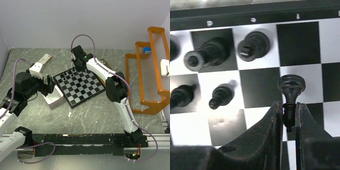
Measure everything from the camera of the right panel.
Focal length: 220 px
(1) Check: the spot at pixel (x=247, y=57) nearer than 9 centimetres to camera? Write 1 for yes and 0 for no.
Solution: 0
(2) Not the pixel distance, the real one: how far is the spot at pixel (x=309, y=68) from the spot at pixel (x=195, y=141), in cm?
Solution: Around 11.2 centimetres
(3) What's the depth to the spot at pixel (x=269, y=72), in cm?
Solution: Around 17.4 centimetres
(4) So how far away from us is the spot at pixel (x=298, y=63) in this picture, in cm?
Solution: Around 16.8 centimetres
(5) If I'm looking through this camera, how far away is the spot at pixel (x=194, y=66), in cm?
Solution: Around 14.1 centimetres
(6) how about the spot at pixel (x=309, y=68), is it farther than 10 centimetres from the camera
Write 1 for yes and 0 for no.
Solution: 1
